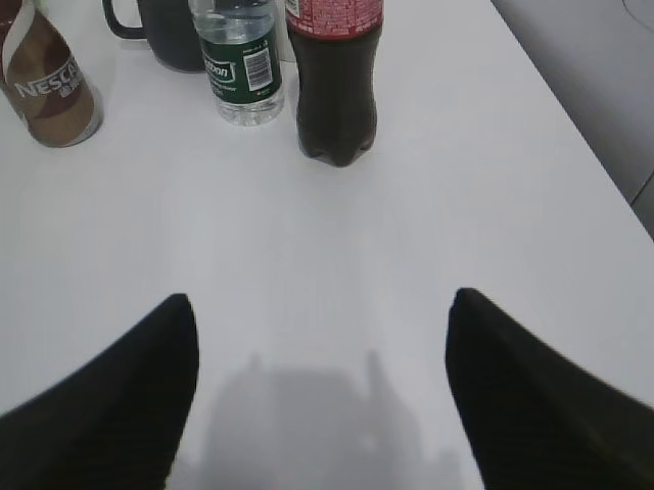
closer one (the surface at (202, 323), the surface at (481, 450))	the surface at (481, 450)
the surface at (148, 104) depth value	44.6 centimetres
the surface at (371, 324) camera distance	32.1 centimetres
